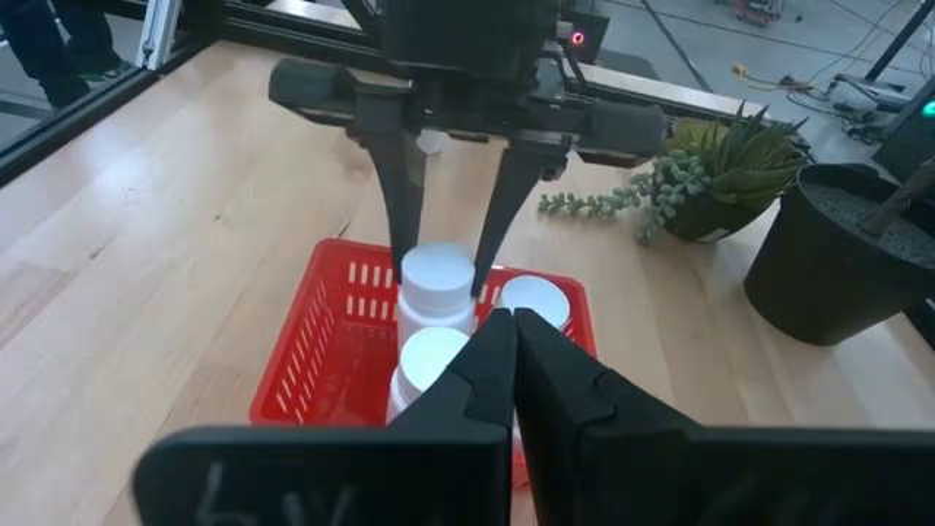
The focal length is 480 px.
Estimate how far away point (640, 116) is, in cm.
21.1
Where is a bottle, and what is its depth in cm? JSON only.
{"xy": [433, 301], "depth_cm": 22.9}
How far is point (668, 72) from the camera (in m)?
3.121
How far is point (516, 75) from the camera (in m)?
0.173
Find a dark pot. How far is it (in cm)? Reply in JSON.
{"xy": [826, 285], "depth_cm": 32.4}
